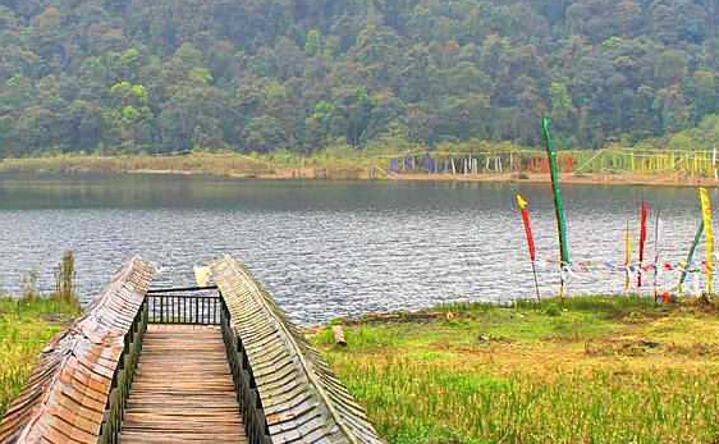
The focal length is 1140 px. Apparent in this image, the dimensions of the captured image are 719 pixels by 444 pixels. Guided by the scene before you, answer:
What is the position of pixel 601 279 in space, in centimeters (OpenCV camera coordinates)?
(718, 172, 3531)

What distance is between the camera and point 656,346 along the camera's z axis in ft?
66.4

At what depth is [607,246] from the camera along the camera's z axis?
43052 millimetres

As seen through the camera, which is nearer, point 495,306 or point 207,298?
point 207,298

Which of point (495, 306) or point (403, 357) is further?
point (495, 306)

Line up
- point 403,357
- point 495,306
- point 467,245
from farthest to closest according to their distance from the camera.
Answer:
point 467,245
point 495,306
point 403,357

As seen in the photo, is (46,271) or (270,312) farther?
(46,271)

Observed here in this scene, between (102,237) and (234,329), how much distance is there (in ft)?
110

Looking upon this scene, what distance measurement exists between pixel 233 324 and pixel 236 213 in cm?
4416

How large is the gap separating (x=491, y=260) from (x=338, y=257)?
5111 millimetres

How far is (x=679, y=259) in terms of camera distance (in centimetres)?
3896

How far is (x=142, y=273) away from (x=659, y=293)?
58.0ft

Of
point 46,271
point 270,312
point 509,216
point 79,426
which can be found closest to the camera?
point 79,426

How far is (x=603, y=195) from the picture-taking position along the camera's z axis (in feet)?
228

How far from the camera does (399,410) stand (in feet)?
43.2

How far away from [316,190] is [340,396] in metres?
66.5

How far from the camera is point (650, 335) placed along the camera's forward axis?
22078mm

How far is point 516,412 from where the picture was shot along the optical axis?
13.1 meters

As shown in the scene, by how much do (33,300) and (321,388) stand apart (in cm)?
1868

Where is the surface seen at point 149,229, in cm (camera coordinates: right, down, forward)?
(-887, 33, 4733)

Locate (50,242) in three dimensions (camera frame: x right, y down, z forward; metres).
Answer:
(-11.61, 0.78, 41.78)

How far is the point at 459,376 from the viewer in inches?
636

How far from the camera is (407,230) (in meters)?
48.2
